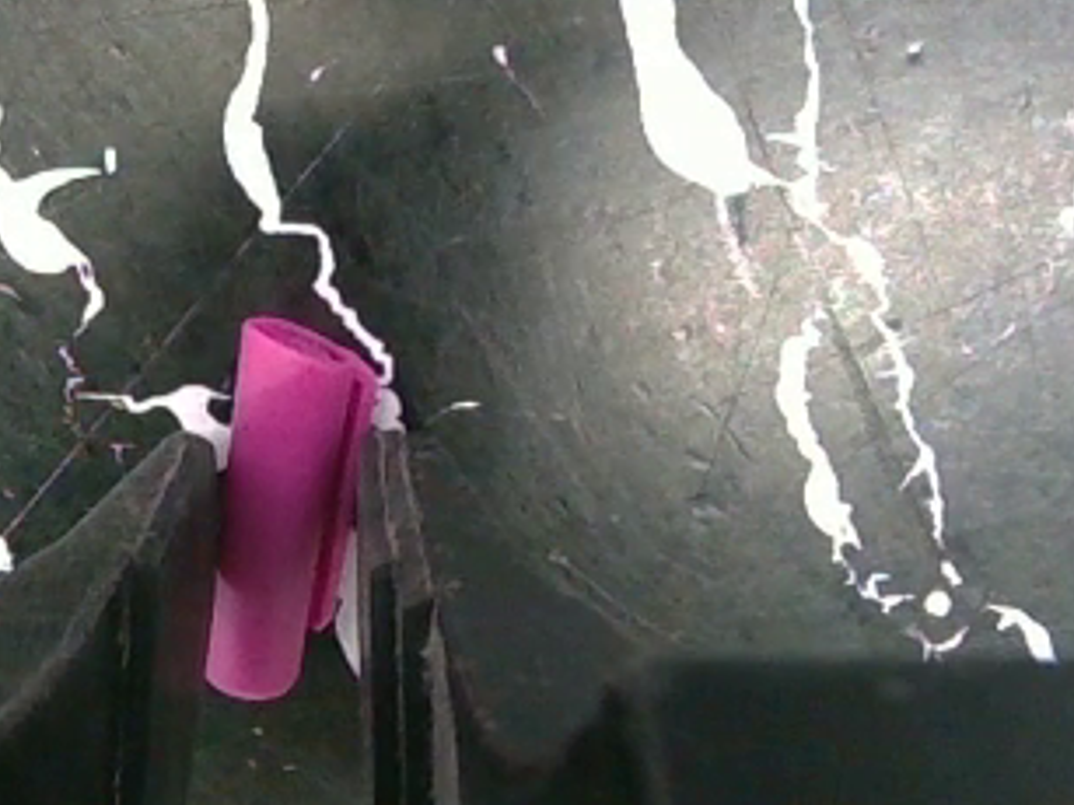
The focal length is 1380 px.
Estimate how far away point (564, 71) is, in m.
0.139
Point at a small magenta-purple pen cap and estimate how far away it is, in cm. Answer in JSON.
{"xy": [288, 449], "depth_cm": 14.5}
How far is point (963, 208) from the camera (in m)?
0.140
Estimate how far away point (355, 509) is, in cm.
14.9
